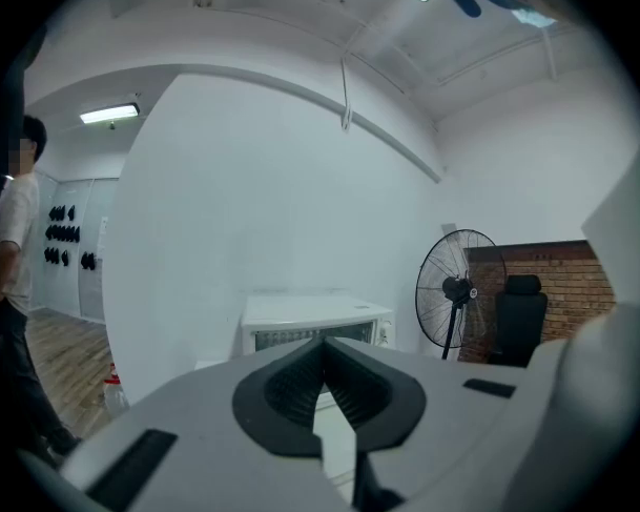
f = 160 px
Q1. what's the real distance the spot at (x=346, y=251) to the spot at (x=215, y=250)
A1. About 56.9 cm apart.

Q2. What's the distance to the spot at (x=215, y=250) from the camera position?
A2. Roughly 51.4 cm from the viewpoint.

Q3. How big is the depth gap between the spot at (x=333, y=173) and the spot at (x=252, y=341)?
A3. Just about 47.0 cm.

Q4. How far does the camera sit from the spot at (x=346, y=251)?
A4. I'd estimate 77.2 cm.

